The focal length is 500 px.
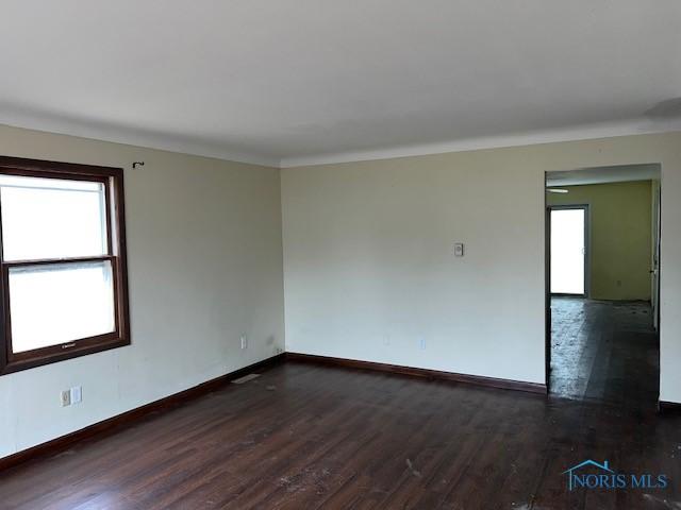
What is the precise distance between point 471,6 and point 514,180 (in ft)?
10.0

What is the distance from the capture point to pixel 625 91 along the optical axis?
3.11m

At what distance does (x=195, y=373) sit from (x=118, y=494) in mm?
1869

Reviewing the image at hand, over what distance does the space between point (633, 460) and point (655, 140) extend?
2.51 meters

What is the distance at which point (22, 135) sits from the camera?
11.3ft

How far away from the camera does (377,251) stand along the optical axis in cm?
547

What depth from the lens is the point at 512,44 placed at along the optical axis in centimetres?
226

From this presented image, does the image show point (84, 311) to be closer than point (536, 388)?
Yes

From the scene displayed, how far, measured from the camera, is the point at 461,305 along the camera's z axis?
5.04 metres

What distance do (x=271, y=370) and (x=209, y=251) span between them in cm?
158

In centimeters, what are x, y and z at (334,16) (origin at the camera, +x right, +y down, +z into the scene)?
(-2, -92, 193)

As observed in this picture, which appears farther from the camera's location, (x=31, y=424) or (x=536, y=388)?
(x=536, y=388)

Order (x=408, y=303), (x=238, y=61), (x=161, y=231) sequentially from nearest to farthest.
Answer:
(x=238, y=61)
(x=161, y=231)
(x=408, y=303)

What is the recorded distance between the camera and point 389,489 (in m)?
2.97

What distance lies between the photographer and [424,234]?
204 inches

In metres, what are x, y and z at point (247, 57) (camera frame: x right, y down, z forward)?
(-0.44, -0.94, 2.39)

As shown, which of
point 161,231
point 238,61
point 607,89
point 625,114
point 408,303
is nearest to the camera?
point 238,61

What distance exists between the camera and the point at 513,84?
290 centimetres

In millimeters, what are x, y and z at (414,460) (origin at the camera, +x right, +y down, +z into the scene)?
(492, 1368, 3334)

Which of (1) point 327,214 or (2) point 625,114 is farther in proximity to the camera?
(1) point 327,214

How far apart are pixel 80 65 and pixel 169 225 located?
2.22 m

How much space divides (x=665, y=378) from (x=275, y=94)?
12.5 feet

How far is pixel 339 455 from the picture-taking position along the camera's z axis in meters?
3.44
